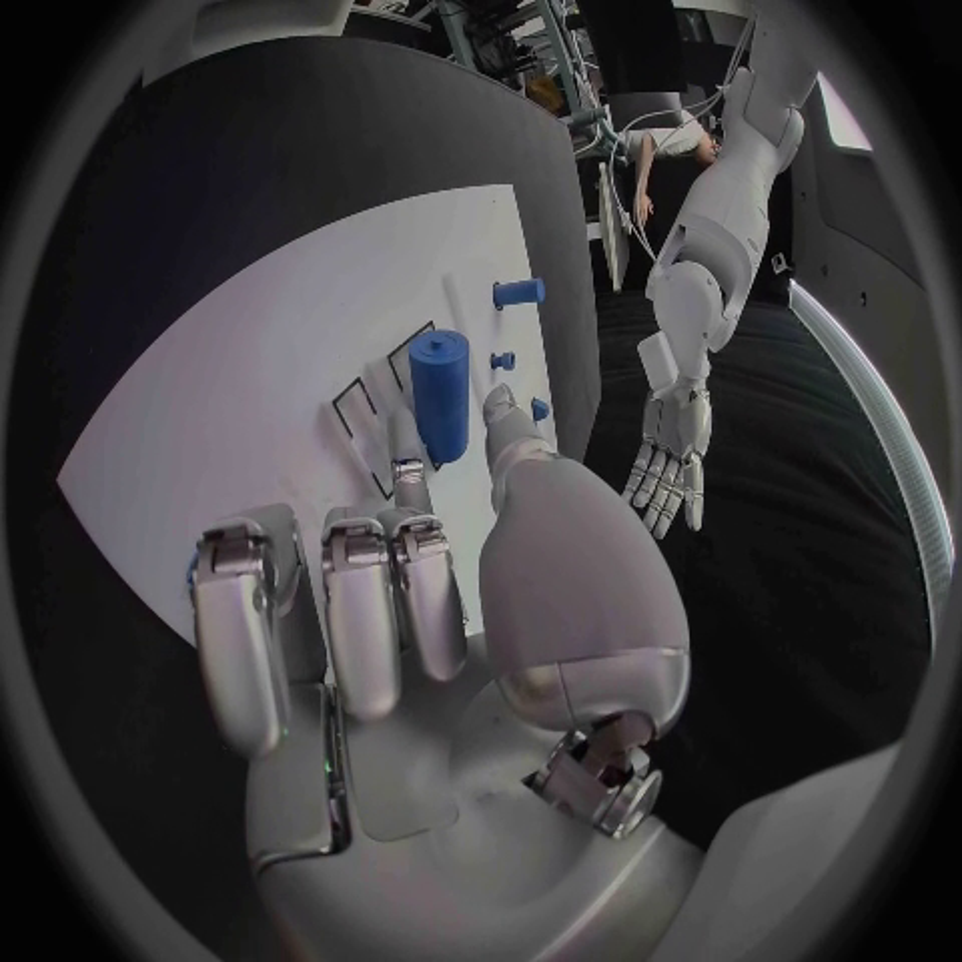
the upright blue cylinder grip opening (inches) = 1.2
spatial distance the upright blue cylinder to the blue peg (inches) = 4.9
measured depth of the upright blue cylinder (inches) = 5.4
